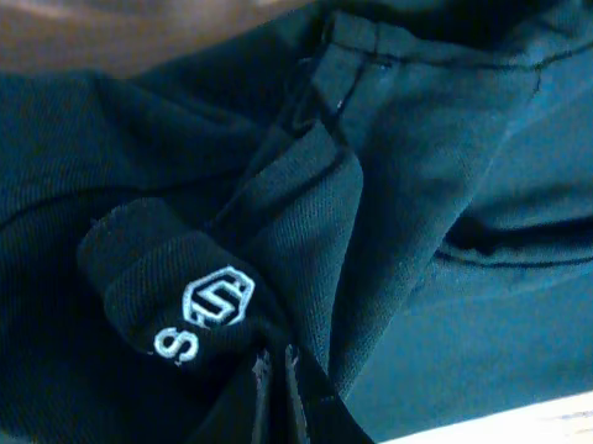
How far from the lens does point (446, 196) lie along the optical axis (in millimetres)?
136

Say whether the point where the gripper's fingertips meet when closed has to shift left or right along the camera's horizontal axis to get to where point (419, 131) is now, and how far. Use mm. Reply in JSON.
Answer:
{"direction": "right", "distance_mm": 46}

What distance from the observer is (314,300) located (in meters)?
0.10

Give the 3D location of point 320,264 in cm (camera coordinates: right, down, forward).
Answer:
(0.6, 1.2, 11.0)

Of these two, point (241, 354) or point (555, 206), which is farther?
point (555, 206)

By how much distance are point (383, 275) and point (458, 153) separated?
0.05 metres

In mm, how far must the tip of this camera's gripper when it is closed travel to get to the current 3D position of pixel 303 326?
12

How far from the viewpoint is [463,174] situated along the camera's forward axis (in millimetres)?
136

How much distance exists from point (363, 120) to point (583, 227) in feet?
0.41

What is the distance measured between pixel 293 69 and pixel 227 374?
9.8cm

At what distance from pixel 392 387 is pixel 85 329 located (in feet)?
0.51

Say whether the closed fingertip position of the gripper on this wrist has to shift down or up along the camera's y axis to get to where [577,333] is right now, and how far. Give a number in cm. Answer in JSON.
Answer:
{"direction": "down", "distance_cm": 2.6}

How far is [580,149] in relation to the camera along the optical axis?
0.17 metres

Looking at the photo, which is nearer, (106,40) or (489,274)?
(106,40)

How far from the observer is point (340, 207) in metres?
0.12

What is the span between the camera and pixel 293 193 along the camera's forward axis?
0.12 m

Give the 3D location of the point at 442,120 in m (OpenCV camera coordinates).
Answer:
(0.049, -0.034, 0.136)

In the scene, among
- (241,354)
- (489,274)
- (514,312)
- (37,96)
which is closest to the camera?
(241,354)

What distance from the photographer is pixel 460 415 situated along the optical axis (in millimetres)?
222

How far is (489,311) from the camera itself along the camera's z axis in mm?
200

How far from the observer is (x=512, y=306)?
20.2 cm

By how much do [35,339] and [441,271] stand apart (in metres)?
0.15

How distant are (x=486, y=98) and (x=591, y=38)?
0.158 feet

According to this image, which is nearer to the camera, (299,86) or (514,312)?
(299,86)

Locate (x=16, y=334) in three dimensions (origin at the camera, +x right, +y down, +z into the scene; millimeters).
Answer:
(-74, 30, 102)

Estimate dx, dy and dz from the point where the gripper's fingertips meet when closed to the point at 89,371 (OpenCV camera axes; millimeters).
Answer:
(-48, 5, 4)

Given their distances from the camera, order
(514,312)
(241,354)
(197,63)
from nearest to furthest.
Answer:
(241,354), (197,63), (514,312)
